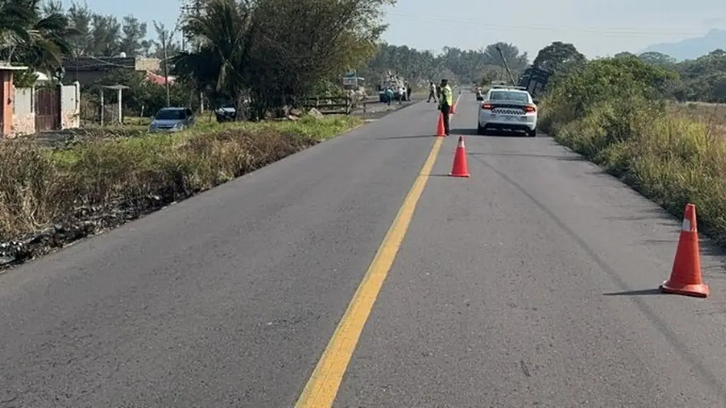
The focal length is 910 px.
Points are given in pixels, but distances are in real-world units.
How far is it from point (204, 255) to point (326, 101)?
39515mm

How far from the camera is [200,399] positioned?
523 centimetres

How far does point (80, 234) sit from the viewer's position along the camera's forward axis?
11.4m

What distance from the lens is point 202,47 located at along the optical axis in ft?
126

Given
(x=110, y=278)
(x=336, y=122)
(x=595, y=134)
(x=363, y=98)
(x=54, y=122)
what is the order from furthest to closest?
1. (x=363, y=98)
2. (x=54, y=122)
3. (x=336, y=122)
4. (x=595, y=134)
5. (x=110, y=278)

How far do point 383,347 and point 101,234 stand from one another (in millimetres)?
6083

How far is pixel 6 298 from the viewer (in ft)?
25.3

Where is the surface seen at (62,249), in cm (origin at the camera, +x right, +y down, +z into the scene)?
(-336, 51, 1019)

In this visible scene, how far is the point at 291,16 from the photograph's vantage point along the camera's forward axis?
3984 cm

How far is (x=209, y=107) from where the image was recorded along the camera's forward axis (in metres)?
49.0

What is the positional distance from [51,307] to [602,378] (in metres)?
4.36

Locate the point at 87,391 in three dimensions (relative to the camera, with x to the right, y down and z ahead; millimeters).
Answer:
(-1616, 1100, 5348)

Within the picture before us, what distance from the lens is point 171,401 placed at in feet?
17.0

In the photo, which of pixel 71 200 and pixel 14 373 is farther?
pixel 71 200

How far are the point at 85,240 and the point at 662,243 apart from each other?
6824 millimetres

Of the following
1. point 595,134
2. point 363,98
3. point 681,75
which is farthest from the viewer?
point 363,98

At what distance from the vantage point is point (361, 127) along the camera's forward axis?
3684 cm

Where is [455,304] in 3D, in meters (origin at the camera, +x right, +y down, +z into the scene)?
(0.75, 0.82, 7.44)

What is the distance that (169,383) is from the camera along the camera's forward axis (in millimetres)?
5484

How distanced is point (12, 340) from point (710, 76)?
58084 mm

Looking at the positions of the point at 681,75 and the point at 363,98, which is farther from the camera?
the point at 363,98

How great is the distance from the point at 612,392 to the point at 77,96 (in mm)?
48409

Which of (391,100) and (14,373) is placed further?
(391,100)
